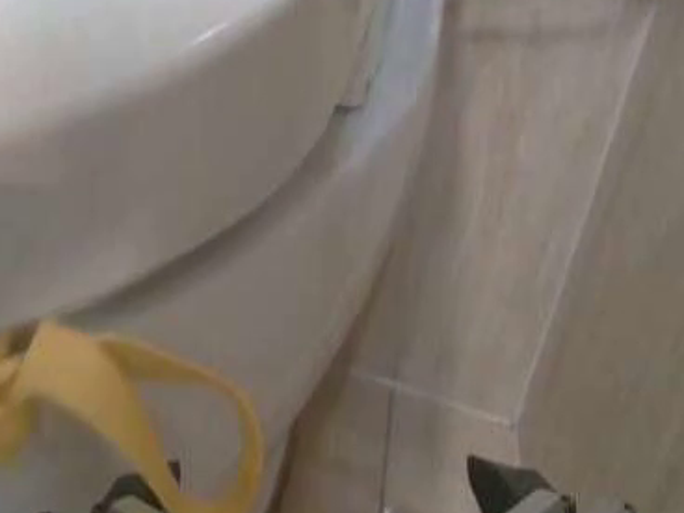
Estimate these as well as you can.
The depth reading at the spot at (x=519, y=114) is 0.736 metres.
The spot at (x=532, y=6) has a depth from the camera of 0.698 metres.
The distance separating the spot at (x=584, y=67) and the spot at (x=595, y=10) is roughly 0.047 metres.
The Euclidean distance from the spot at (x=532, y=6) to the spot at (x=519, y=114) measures 0.091 metres.
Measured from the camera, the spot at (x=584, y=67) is 0.707 metres away.
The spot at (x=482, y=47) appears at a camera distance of 0.721 metres.
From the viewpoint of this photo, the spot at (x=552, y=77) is 0.715 metres away.
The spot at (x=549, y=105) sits 0.727 metres from the camera.
